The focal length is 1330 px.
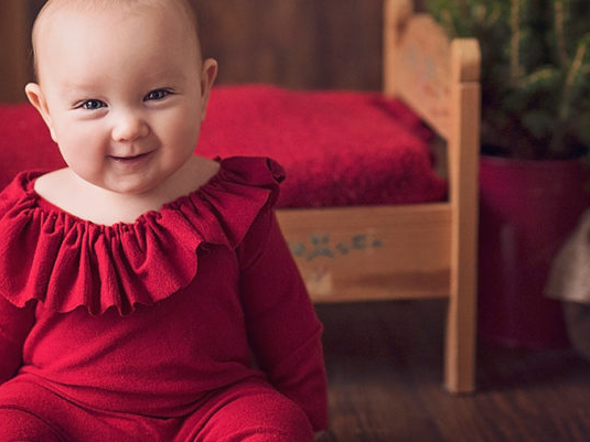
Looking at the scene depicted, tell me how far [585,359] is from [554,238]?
0.21 m

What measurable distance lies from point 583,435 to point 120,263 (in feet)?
2.45

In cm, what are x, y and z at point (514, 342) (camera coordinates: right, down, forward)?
(36, 20, 223)

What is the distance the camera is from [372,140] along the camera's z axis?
2.06 meters

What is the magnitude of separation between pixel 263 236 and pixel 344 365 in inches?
22.3

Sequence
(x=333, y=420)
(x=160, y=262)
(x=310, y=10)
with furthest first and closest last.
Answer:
(x=310, y=10) > (x=333, y=420) > (x=160, y=262)

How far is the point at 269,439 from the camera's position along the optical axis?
162cm

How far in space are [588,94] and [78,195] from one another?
0.92 metres

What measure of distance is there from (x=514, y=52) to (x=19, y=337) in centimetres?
93

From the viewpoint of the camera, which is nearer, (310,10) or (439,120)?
(439,120)

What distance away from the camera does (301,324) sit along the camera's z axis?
5.67 feet

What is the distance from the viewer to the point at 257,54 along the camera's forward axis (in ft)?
9.79

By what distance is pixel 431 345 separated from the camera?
7.47 ft

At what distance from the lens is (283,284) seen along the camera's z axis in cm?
171

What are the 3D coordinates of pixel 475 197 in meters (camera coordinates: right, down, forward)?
(0.27, -0.04, 2.00)

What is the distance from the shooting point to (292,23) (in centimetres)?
297

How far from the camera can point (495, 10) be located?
213 cm

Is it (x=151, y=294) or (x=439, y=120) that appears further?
(x=439, y=120)

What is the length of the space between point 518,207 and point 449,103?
0.21 metres

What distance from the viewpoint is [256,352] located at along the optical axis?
1.75 m

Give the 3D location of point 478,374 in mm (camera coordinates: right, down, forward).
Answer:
(293, 244, 2147)

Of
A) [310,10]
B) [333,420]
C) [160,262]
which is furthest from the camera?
[310,10]

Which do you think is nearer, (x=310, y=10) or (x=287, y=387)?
(x=287, y=387)
